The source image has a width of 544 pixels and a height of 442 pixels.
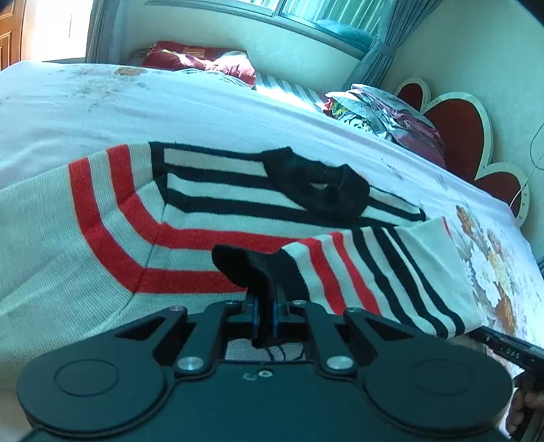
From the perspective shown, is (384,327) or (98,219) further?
(98,219)

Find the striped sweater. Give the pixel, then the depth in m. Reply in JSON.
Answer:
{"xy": [101, 238], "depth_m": 0.157}

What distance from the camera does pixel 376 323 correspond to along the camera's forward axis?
83 mm

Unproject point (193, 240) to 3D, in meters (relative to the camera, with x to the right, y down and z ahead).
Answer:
(-0.057, 0.007, 0.192)

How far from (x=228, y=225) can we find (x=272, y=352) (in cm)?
11.1

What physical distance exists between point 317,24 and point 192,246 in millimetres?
2035

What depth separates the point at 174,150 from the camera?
23.7cm

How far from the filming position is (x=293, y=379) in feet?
0.180

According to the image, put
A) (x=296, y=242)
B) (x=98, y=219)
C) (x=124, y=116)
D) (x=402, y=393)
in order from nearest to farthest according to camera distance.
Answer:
(x=402, y=393) → (x=98, y=219) → (x=296, y=242) → (x=124, y=116)

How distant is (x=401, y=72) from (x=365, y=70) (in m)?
0.357

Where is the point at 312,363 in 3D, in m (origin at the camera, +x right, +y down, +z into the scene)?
(0.012, 0.035, 0.060)

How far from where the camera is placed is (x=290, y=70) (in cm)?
156.8

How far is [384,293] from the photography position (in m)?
0.229

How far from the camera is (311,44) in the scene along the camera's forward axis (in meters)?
1.430

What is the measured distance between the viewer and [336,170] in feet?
1.115

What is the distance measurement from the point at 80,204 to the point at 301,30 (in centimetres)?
186.9

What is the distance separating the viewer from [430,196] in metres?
0.451

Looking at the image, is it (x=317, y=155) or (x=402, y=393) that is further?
(x=317, y=155)

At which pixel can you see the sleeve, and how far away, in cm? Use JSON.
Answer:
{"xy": [380, 272], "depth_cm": 24.7}
